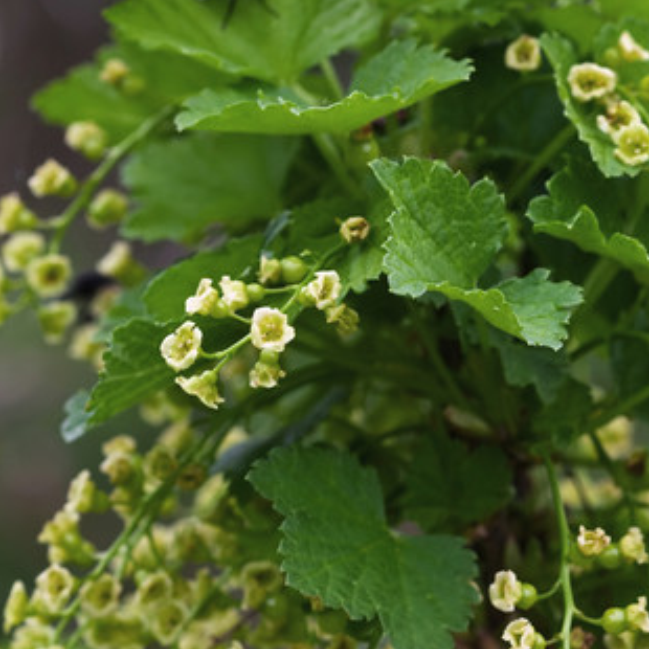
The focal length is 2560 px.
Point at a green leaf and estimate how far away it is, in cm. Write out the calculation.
Location: (342, 116)
Edge pixels: (178, 126), (470, 68)
Size in the image = √((470 - 178)² + (126 - 68)²) = 298 px
Actual size ≈ 3.1 cm
Distance from the camera = focal length · actual size / size in the image = 2560 · 3.1 / 298 = 26.6 cm
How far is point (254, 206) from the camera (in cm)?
29.5
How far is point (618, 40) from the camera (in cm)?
28.2
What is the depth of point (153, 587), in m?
0.28
